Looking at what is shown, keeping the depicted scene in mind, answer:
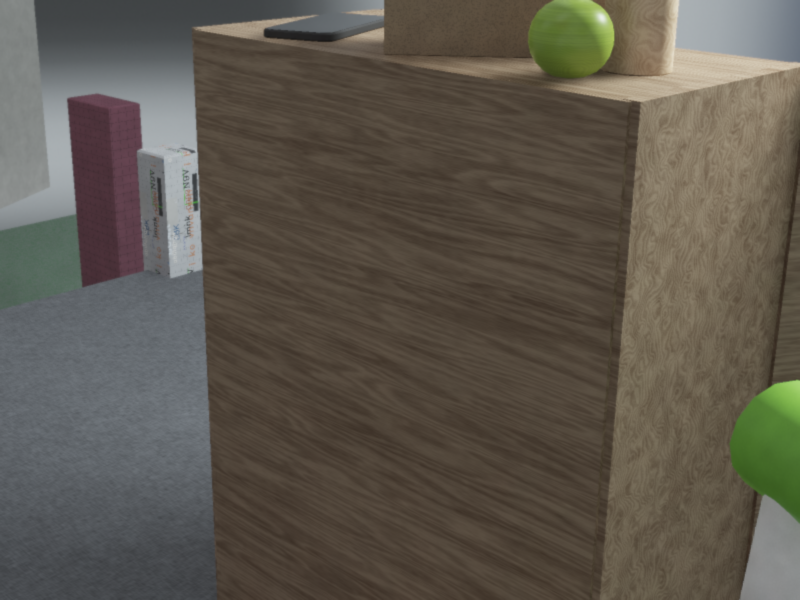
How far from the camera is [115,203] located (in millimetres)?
3736

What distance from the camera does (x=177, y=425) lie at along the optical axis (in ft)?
5.916

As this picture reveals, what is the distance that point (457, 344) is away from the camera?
0.992 m

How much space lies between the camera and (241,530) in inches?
50.77

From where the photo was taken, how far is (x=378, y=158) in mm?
1006

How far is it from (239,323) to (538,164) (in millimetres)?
428

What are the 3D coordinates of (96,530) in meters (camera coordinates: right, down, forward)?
(-0.383, 0.291, 1.518)

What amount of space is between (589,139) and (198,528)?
878mm

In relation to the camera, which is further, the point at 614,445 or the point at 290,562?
the point at 290,562

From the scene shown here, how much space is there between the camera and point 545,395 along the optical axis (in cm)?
93.7

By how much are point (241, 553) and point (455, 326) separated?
0.456 m

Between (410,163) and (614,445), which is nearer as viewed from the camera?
(614,445)

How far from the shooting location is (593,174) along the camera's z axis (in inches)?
33.67

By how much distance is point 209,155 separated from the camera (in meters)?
1.171

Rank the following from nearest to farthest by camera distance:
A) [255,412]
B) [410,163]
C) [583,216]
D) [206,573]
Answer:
[583,216] < [410,163] < [255,412] < [206,573]

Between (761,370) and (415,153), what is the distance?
36.8 centimetres

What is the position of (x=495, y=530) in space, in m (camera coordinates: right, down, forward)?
(0.080, 0.194, 1.013)

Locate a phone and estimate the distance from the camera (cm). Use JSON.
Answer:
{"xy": [325, 27], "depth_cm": 110.4}
